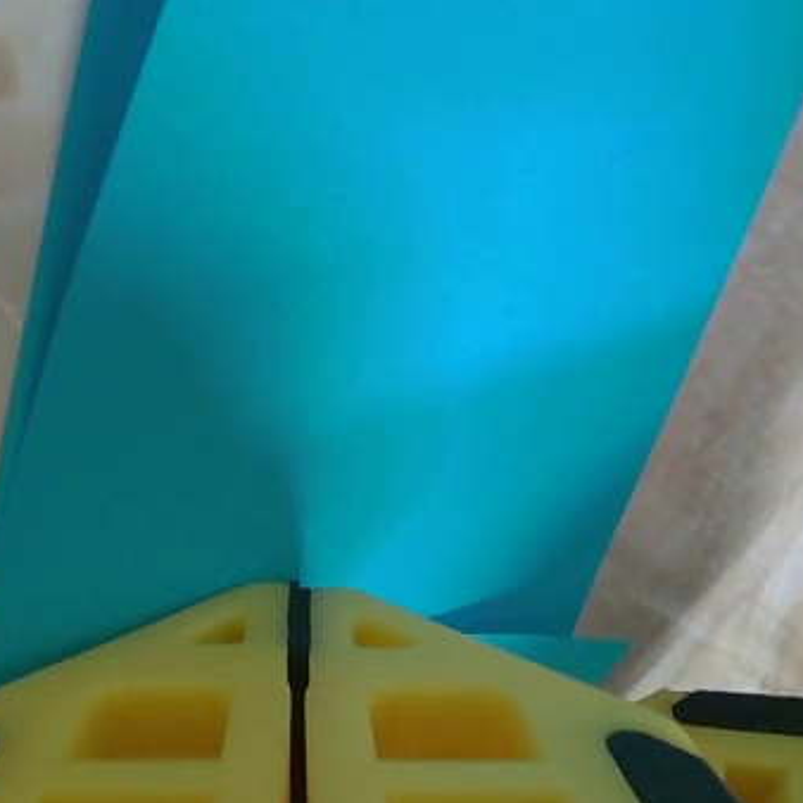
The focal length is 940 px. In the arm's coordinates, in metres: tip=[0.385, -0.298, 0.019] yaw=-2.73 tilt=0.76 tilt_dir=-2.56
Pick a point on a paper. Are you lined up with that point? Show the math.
Paper: at (452, 141)
Where the gripper would land if lowered vertically: (282, 618)
Gap right in the picture ≈ 0.019 m
Gap up in the picture ≈ 0.048 m
Picture right, in the arm's axes = (cos(yaw), sin(yaw)) = (cos(-2.73), sin(-2.73)) = (-0.916, -0.400)
Picture up, in the arm's axes = (-sin(yaw), cos(yaw)) = (0.400, -0.916)
Move = gap right × picture right + gap up × picture up = 0.019 × (-0.916, -0.400) + 0.048 × (0.400, -0.916) = (0.002, -0.052) m
Goal = tip + move = (0.385, -0.298) + (0.002, -0.052) = (0.387, -0.350) m
Distance to move = √(0.002² + (-0.052)²) = 0.052 m
Lined up (within 0.02 m)? 0.052 ≥ 0.02, so no
